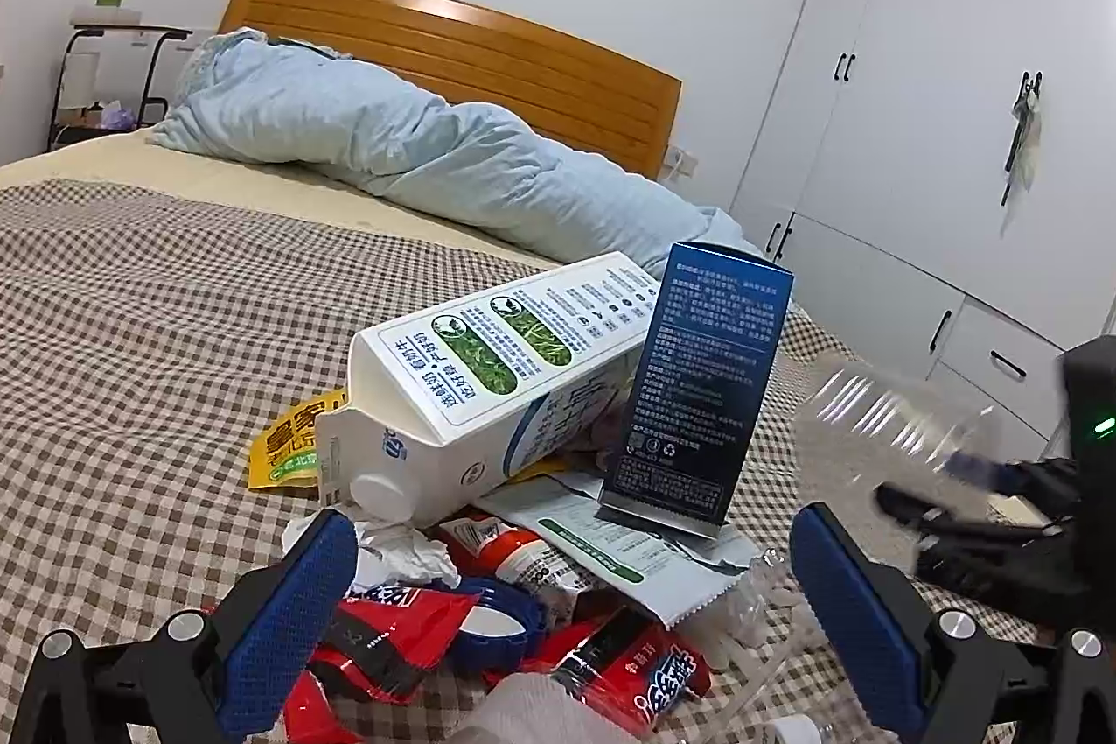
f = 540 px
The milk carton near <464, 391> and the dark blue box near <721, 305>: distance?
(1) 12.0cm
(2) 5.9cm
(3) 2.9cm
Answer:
1
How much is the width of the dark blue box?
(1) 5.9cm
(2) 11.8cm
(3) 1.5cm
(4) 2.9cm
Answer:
1
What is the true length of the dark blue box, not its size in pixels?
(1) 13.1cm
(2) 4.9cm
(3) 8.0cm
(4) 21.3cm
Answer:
1
